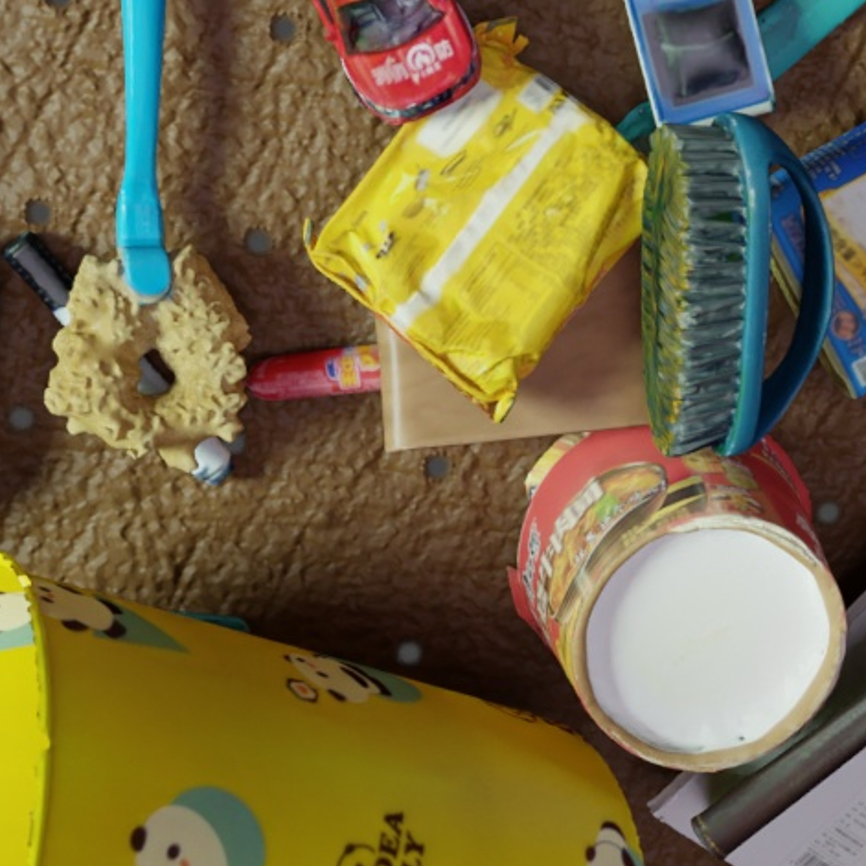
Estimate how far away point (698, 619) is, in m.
0.64
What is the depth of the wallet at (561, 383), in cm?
69.4
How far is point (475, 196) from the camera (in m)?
0.64
